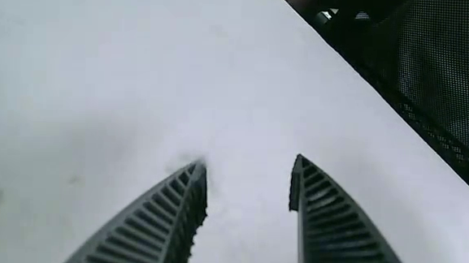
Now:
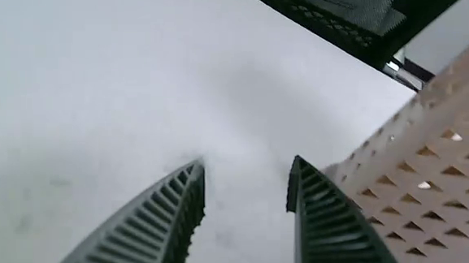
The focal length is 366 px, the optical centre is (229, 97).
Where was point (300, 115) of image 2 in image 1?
[400, 223]
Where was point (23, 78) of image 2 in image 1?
[174, 105]
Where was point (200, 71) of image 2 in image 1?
[314, 146]
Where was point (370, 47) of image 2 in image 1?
out of view
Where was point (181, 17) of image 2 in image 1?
[307, 88]
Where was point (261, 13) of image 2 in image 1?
[378, 106]
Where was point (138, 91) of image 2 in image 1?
[259, 147]
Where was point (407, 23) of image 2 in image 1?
out of view
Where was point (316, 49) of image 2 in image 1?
[426, 159]
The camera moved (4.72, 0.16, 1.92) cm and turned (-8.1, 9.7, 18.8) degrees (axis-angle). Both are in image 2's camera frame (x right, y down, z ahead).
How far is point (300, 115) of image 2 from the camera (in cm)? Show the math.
Same point in image 1: (400, 223)
Lens distortion: small
Without the rotation = (400, 223) rotated by (8.1, -9.7, -18.8) degrees = (347, 116)
Disparity in x = 347 - 300 = 47 px
Pixels from centre = 347 - 229 = 118 px
Depth = (focal length × move right - pixels from centre × move ahead) / disparity = (366 × 4.72 - 118 × 1.92) / 47 = (1727.52 - 226.56) / 47 = 1500.96 / 47 = 31.9 cm
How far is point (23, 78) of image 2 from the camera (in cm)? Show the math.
Same point in image 1: (174, 105)
Lens distortion: small
Without the rotation = (174, 105) rotated by (8.1, -9.7, -18.8) degrees = (106, 82)
Disparity in x = 106 - 23 = 83 px
Pixels from centre = 106 - 229 = -123 px
Depth = (focal length × move right - pixels from centre × move ahead) / disparity = (366 × 4.72 - (-123) × 1.92) / 83 = (1727.52 - (-236.16)) / 83 = 1963.68 / 83 = 23.7 cm
